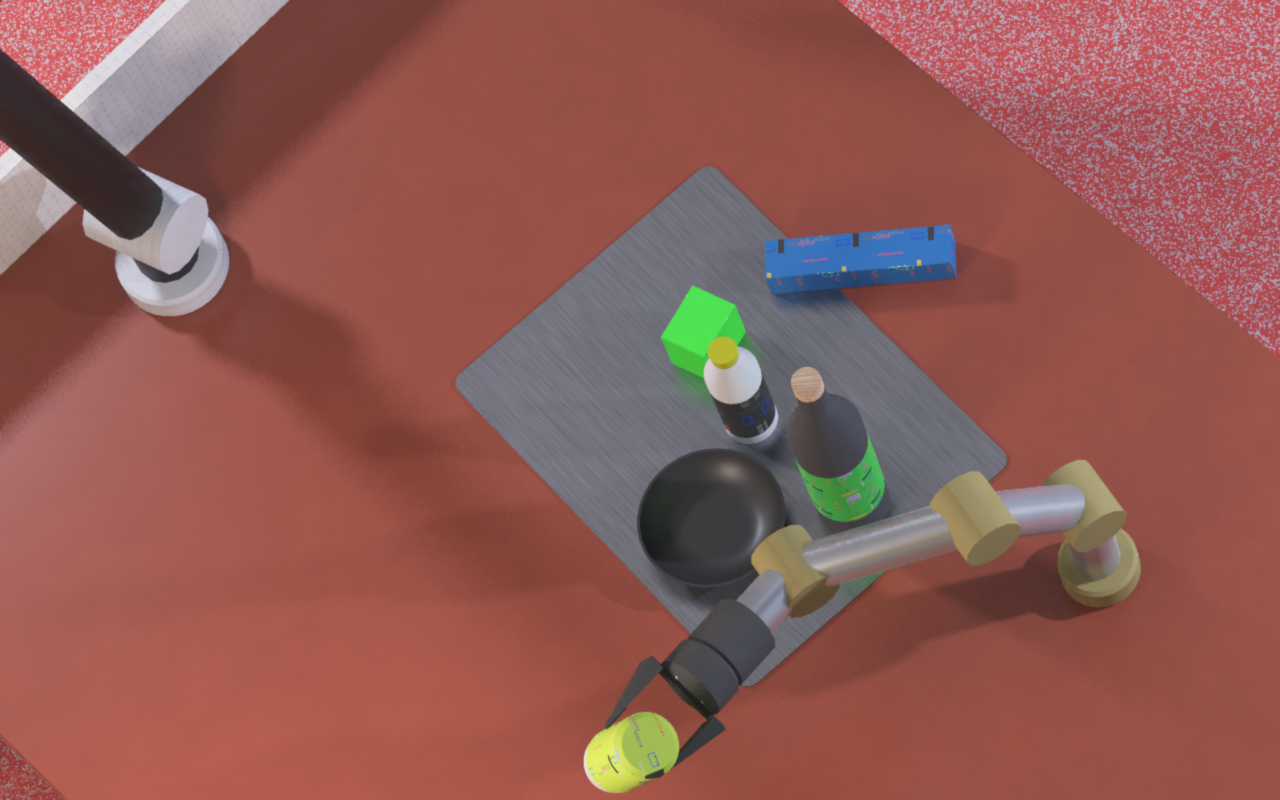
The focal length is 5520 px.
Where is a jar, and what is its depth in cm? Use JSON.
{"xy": [631, 753], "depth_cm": 519.9}
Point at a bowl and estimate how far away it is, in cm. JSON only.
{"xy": [709, 516], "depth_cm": 563.5}
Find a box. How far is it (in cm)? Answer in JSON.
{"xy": [860, 259], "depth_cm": 568.3}
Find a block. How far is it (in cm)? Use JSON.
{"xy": [700, 329], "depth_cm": 565.3}
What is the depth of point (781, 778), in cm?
551.0
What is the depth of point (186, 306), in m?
5.835
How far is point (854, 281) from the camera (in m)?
5.702
